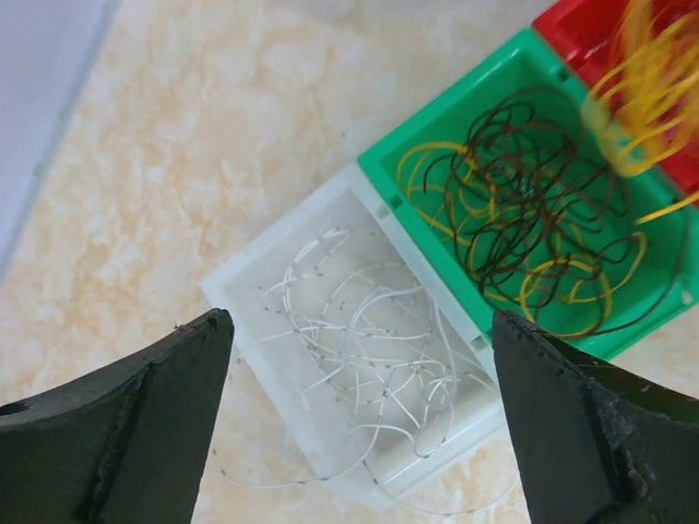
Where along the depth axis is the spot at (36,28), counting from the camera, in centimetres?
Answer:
39.6 centimetres
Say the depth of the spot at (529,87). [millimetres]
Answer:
265 millimetres
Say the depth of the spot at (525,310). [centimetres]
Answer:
29.3 centimetres
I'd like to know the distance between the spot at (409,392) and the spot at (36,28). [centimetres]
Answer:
42.2 centimetres
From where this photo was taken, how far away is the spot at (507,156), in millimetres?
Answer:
285 millimetres
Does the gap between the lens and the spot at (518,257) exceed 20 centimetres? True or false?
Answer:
true
